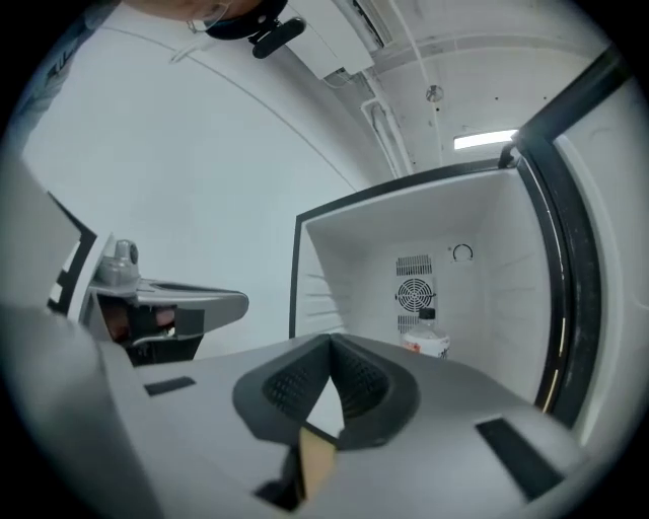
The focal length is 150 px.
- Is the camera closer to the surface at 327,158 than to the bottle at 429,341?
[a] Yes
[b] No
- [b] No
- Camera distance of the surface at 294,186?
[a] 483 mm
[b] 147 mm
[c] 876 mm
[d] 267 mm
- [c] 876 mm
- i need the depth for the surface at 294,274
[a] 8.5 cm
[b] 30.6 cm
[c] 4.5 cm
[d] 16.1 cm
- [b] 30.6 cm
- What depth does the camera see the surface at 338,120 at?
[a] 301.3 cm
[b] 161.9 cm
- [b] 161.9 cm
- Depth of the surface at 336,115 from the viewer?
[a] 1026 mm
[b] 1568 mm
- [b] 1568 mm
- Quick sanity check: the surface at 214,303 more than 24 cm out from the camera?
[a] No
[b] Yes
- [a] No
